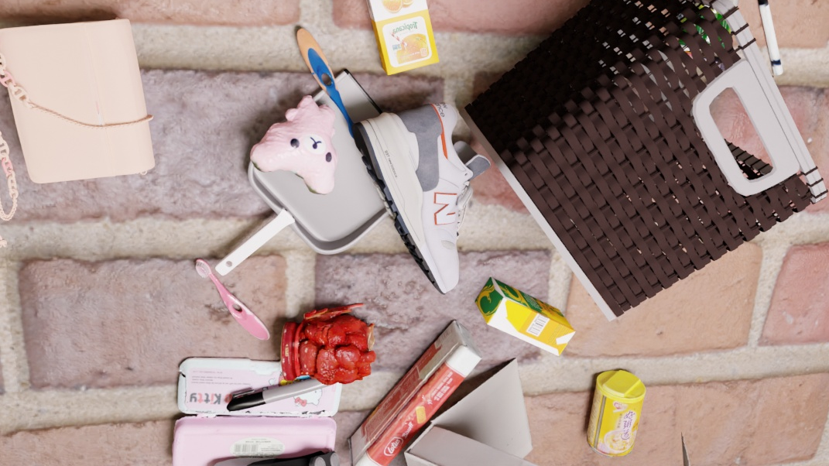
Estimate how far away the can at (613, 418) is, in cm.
100.0
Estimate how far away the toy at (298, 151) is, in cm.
75.8
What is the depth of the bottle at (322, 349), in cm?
85.6
